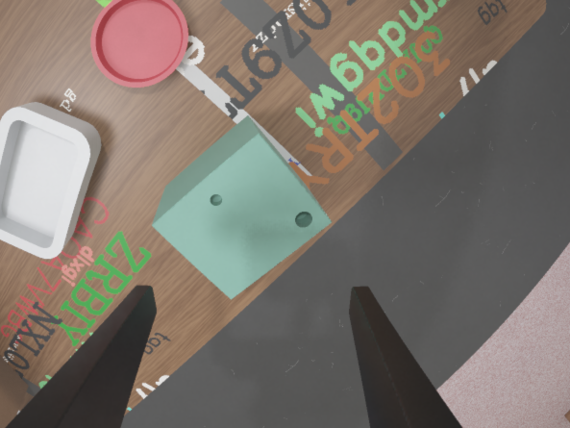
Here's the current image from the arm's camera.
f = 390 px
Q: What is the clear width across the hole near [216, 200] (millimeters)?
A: Roughly 6 millimetres.
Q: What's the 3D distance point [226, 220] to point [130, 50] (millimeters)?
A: Roughly 119 millimetres.
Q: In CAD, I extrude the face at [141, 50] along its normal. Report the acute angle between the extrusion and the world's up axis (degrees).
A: Roughly 0 deg.
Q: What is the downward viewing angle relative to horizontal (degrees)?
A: Roughly 66 deg.
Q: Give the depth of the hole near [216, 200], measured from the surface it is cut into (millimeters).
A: Roughly 5 millimetres.
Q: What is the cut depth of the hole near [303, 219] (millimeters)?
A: Roughly 11 millimetres.
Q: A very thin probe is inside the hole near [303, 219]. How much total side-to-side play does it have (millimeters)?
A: Roughly 9 millimetres.
